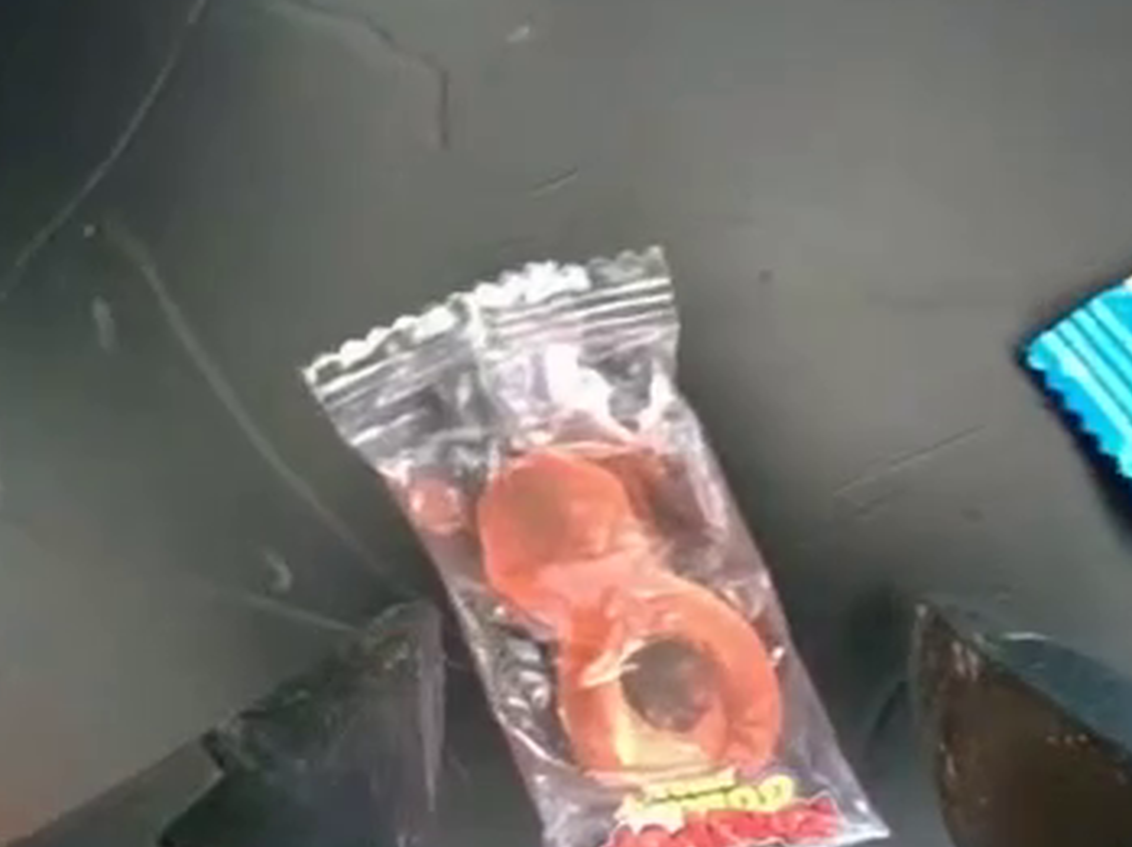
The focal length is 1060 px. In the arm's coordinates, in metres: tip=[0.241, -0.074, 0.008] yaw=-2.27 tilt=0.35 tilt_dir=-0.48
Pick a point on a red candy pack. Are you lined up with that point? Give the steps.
Red candy pack: at (517, 417)
Where the gripper would land: (674, 649)
Offset right in the image ≈ -0.018 m
Offset up in the image ≈ 0.026 m
Image right, in the arm's axes = (cos(yaw), sin(yaw)) = (cos(-2.27), sin(-2.27)) = (-0.644, -0.765)
Image up, in the arm's axes = (-sin(yaw), cos(yaw)) = (0.765, -0.644)
Move = offset right · image right + offset up · image up = -0.018 · (-0.644, -0.765) + 0.026 · (0.765, -0.644) = (0.031, -0.003) m
New position = tip + move = (0.241, -0.074) + (0.031, -0.003) = (0.272, -0.077) m
Distance to move = √(0.031² + (-0.003)²) = 0.031 m
Lined up (within 0.02 m)? 0.031 ≥ 0.02, so no
